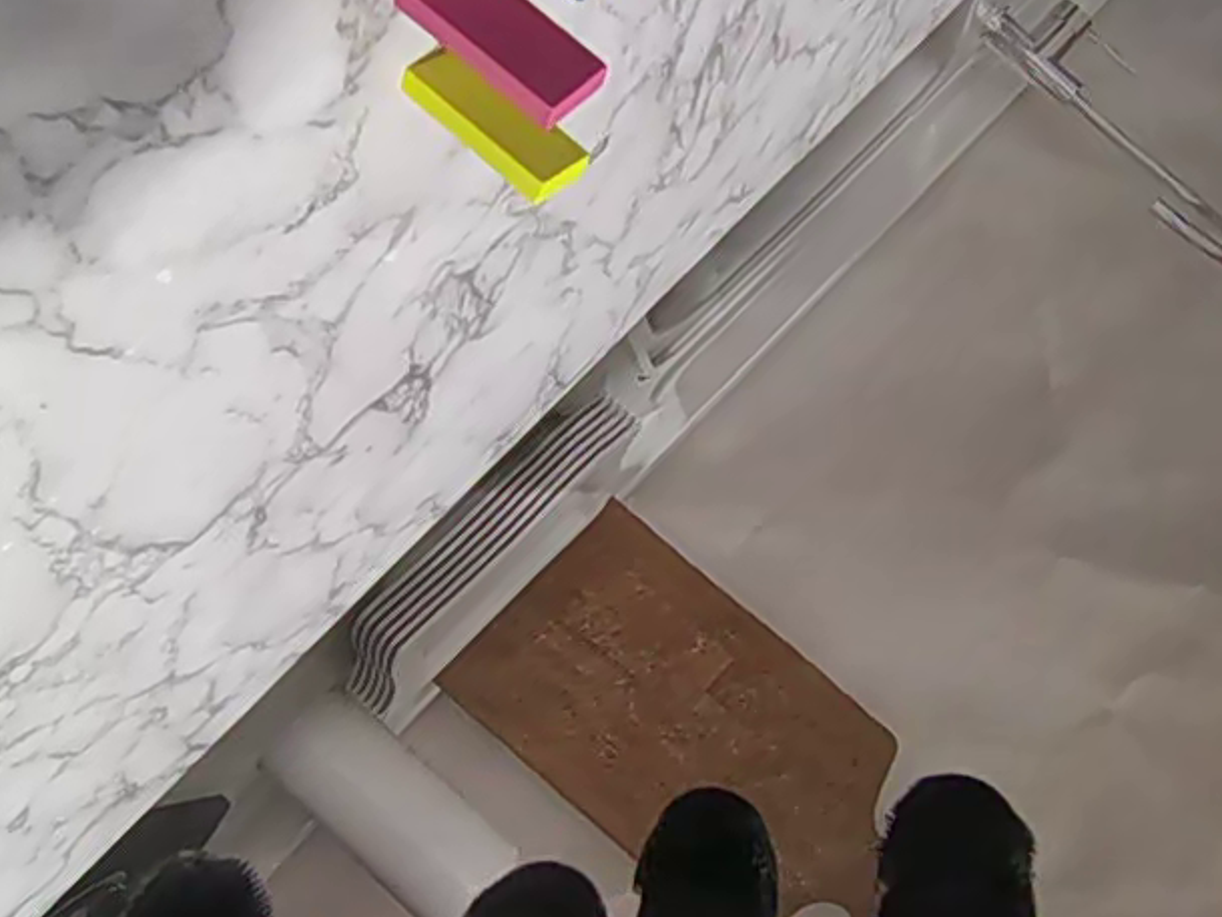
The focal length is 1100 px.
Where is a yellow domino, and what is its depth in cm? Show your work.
Pixel: (552, 165)
Opposite edges: (421, 60), (569, 183)
Size in the image = sqrt((569 - 421)**2 + (183 - 60)**2) = 192 px
Physical size ~ 4.6 cm
Distance = focal length * physical size / size in the image = 1100 * 4.6 / 192 = 26.4 cm
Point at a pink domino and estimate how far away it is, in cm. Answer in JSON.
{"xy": [472, 11], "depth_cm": 23.3}
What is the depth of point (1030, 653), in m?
0.715
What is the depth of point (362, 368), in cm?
37.4
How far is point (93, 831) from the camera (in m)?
0.498
